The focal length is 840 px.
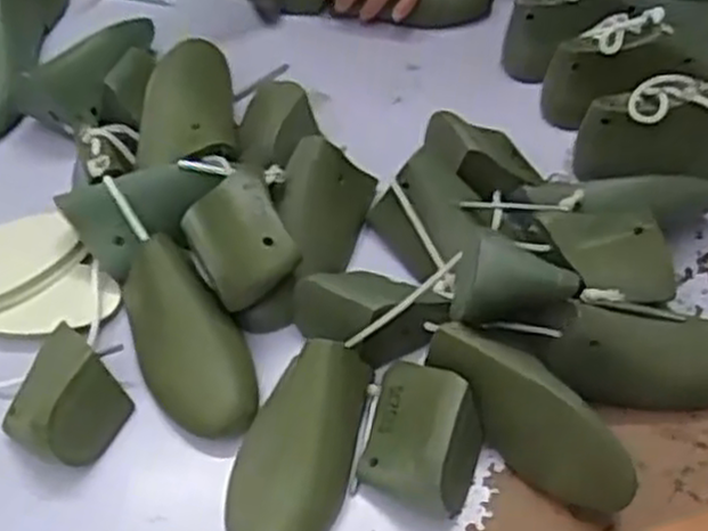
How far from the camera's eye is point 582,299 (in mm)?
600

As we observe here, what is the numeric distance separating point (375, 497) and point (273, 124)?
1.274 feet

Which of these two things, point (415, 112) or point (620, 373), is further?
point (415, 112)

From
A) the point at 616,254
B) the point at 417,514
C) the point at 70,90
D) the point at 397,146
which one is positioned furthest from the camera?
the point at 397,146

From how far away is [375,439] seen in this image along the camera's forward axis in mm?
576

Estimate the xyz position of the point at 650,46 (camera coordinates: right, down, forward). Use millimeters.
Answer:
(253, -182, 763)

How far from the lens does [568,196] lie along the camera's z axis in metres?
0.65

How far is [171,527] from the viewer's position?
56.7cm

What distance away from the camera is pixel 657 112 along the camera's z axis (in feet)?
2.32

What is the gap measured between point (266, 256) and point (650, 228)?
0.942 ft

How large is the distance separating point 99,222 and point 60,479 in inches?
8.02

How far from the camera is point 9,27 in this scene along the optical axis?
0.83m

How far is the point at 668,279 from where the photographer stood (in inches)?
25.98

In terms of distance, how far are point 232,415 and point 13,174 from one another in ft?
1.31

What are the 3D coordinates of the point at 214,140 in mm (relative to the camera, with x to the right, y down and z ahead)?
(-116, -99, 723)

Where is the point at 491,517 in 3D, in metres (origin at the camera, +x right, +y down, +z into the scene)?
(0.095, 0.175, 0.563)

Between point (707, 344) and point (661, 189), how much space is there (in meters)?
0.13

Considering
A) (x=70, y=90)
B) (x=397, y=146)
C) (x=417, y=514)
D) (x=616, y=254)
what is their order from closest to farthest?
1. (x=417, y=514)
2. (x=616, y=254)
3. (x=70, y=90)
4. (x=397, y=146)

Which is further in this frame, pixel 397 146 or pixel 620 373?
pixel 397 146

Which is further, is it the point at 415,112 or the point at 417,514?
the point at 415,112

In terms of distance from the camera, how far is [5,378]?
64.6 centimetres

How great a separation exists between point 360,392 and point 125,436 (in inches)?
7.12

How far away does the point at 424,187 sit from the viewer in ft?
2.23
